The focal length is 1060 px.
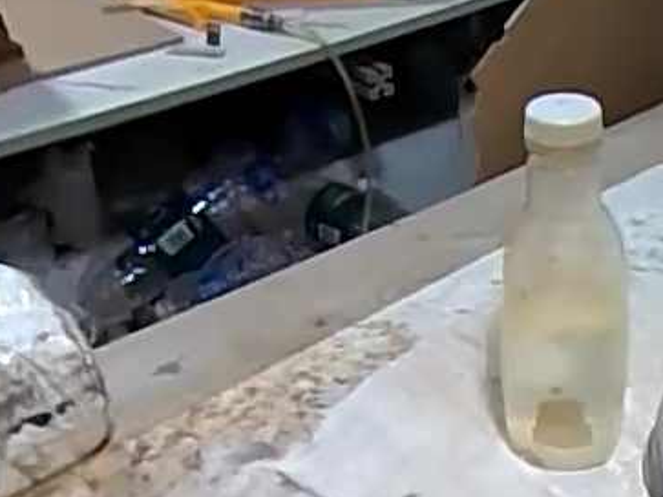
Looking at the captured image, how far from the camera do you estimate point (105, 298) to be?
1.854 meters

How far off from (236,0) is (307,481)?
3.641ft

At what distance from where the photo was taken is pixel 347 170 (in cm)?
195.5

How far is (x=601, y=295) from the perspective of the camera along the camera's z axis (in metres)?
0.587

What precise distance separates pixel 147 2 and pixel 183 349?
3.531ft

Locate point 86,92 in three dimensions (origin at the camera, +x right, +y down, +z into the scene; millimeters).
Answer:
(-304, -198, 1460)

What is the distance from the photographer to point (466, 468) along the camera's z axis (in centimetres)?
65.0

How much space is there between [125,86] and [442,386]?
34.05 inches

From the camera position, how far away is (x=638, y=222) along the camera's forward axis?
0.865 m

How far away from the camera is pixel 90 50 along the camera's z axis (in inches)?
69.36

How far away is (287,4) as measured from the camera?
1598 mm

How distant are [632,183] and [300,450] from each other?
1.360 ft

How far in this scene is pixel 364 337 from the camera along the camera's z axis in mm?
792

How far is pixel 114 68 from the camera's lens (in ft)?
5.062

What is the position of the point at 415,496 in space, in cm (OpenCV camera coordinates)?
(5.1, 14.9, 63.2)

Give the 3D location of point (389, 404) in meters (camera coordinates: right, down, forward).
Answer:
(0.040, 0.105, 0.714)
